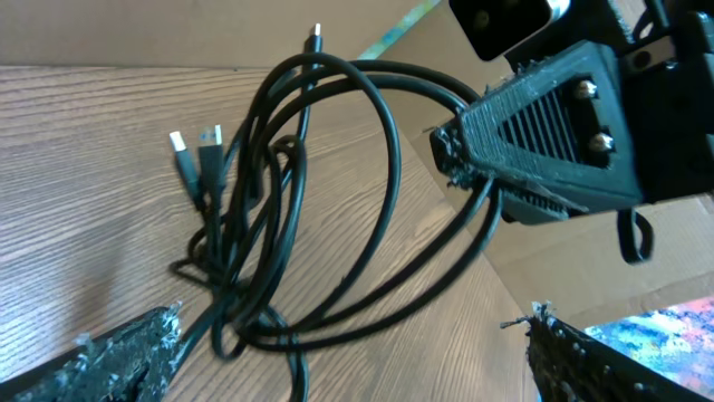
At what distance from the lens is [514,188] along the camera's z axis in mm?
131

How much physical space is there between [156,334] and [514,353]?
32.32 inches

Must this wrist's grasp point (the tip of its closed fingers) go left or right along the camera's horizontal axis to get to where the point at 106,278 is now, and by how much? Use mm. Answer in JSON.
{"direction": "left", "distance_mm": 195}

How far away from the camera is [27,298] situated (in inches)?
9.49

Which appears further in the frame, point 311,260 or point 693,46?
point 311,260

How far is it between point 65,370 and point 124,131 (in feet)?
1.160

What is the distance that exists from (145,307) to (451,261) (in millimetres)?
581

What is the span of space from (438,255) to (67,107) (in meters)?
0.607

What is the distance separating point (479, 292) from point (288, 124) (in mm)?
528

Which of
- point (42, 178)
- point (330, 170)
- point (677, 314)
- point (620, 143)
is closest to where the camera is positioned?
point (620, 143)

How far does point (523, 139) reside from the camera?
0.405 ft

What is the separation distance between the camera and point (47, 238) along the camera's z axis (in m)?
0.265

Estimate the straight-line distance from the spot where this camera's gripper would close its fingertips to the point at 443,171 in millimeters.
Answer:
59

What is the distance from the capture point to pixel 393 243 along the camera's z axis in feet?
2.021

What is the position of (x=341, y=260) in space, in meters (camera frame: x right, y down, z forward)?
(-0.022, 0.081, 0.497)

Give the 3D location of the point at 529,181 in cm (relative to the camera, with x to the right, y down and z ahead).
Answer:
(5.7, -0.7, 12.1)

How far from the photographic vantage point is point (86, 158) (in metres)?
0.313

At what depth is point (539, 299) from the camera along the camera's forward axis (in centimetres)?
88.1

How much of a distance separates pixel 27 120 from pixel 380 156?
54.9cm

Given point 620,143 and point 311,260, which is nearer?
point 620,143

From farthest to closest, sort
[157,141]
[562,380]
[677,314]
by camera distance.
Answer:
[677,314] → [157,141] → [562,380]

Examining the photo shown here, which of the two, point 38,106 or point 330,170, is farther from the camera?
point 330,170

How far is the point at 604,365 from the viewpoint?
0.068 m

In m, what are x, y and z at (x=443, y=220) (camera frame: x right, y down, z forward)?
(0.192, 0.043, 0.817)

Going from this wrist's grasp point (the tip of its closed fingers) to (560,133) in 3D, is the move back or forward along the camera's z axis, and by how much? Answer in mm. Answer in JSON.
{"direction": "forward", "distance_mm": 40}

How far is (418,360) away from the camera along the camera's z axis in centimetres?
51.6

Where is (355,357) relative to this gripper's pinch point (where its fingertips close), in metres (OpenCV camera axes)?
(-0.002, 0.151, 0.333)
